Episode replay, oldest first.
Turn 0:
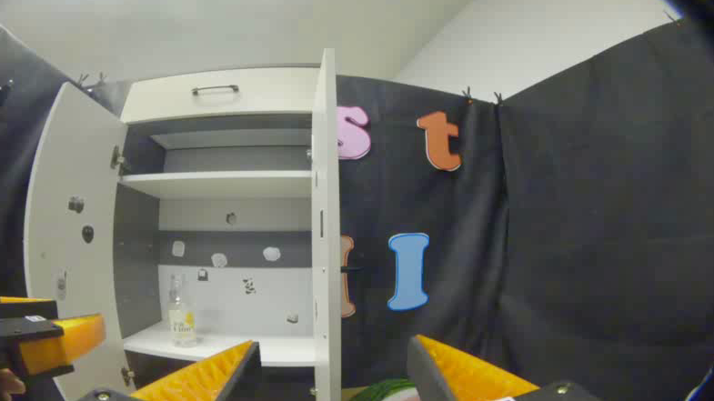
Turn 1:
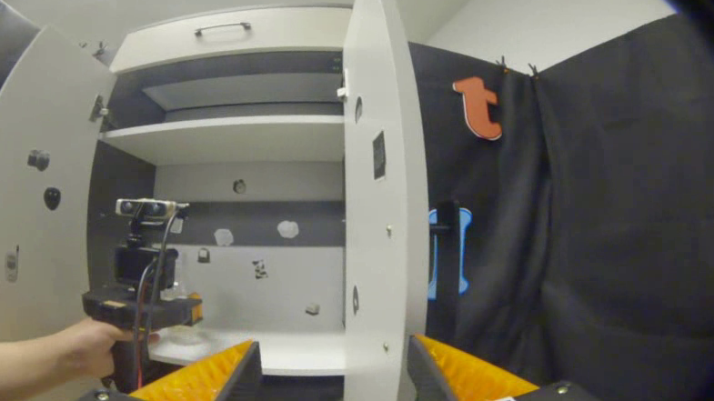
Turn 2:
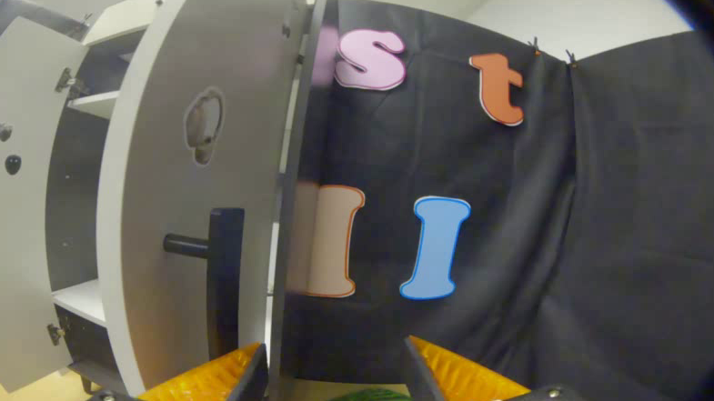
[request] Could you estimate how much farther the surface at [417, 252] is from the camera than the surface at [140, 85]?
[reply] It's 65.3 centimetres farther away.
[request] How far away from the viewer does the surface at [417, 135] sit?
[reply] I'd say 72.2 centimetres.
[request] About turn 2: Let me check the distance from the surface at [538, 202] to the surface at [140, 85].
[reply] I'd say 89.4 centimetres.
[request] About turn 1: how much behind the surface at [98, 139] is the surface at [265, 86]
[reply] Just about 22.8 centimetres.
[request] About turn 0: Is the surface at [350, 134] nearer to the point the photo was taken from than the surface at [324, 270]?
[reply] No.
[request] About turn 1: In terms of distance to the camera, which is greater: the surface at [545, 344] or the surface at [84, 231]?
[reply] The more distant is the surface at [545, 344].
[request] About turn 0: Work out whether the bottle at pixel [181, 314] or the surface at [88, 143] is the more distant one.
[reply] The bottle at pixel [181, 314] lies farther out.
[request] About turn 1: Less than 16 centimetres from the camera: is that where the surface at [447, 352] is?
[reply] Yes.
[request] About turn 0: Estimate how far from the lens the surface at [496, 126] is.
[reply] About 121.4 centimetres.
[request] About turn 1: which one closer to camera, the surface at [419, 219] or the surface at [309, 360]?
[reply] That's the surface at [419, 219].
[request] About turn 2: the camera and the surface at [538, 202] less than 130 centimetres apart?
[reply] Yes.
